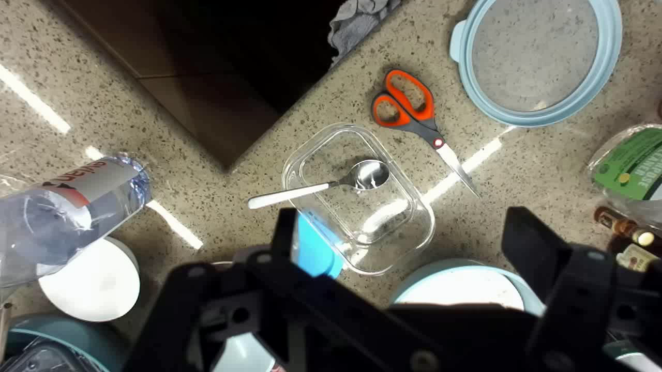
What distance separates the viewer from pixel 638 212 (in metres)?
0.448

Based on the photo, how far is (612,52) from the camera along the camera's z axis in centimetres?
45.9

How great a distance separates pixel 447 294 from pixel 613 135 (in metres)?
0.304

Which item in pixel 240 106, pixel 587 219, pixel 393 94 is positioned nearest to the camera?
pixel 393 94

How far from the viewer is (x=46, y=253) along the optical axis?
326mm

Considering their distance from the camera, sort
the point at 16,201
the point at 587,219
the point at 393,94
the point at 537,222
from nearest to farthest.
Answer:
the point at 537,222 < the point at 16,201 < the point at 393,94 < the point at 587,219

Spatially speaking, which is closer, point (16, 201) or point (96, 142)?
point (16, 201)

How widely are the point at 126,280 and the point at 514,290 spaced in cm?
51.1

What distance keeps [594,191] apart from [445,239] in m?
0.211

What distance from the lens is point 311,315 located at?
87 millimetres

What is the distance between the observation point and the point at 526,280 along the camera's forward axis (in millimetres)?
144

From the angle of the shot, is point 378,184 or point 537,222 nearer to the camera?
point 537,222

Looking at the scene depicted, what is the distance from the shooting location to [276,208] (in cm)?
52.1

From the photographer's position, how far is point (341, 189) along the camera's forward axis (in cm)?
51.1

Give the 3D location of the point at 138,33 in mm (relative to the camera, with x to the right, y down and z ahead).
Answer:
(-339, -267, 661)

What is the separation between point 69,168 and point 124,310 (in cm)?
20.1

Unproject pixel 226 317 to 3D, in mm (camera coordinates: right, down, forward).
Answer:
(-32, 39, 112)

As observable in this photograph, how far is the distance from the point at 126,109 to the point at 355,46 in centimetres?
29.6

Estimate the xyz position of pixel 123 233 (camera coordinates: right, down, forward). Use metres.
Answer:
(-0.292, 0.065, 0.529)

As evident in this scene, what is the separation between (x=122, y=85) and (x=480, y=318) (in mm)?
505

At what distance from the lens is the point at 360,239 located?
1.747 feet

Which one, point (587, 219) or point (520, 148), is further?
point (587, 219)

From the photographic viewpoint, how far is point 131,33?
623mm
